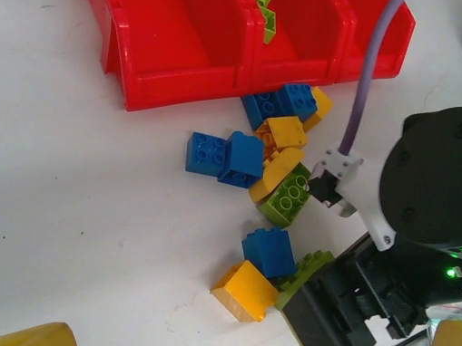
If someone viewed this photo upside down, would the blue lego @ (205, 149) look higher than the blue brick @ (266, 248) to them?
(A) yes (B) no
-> B
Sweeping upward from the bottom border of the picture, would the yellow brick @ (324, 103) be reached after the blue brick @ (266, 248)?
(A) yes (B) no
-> A
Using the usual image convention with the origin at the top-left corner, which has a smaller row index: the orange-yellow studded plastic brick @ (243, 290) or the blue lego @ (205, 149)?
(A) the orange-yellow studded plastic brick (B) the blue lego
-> B
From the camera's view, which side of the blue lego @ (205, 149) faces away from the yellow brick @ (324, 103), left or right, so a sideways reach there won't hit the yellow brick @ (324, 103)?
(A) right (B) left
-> B
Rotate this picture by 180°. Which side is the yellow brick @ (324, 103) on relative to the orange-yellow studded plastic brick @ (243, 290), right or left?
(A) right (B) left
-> B
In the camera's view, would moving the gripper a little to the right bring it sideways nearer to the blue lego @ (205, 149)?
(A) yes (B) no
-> B
